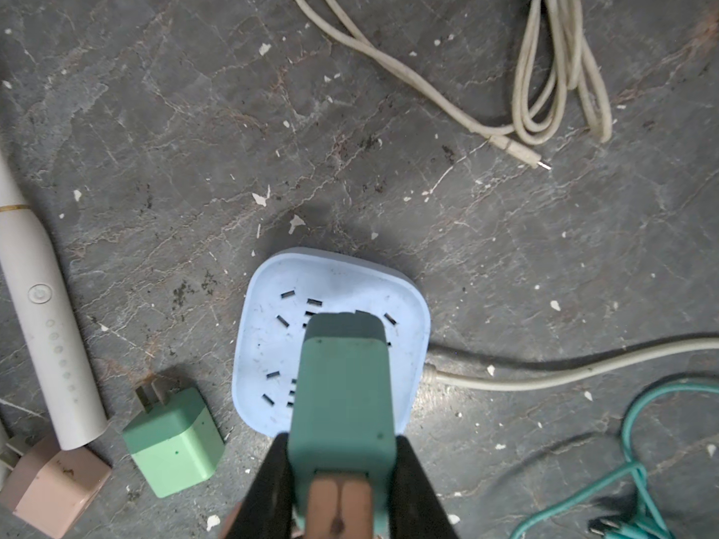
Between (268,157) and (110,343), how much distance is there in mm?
148

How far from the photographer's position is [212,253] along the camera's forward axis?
0.641 ft

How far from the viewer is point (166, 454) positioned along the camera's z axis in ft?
0.614

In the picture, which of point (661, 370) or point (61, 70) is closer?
point (61, 70)

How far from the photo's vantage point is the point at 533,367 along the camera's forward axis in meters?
0.206

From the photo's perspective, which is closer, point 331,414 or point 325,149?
point 331,414

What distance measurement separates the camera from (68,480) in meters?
0.196

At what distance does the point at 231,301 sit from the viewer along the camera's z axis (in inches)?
7.88

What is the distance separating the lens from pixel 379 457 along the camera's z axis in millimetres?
81

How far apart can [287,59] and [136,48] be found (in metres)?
0.084

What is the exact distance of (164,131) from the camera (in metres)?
0.184

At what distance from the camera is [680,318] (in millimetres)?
201

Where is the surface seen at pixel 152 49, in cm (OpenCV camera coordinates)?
(-11.5, -11.3, 17.7)

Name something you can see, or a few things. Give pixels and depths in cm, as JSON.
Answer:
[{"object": "teal adapter", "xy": [342, 373], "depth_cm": 9.7}]

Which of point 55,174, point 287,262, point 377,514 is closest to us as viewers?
point 377,514

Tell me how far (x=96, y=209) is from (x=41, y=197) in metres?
0.035

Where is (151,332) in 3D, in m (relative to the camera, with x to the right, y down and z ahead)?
(-0.130, 0.036, 0.204)

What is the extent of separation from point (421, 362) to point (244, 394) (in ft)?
0.310
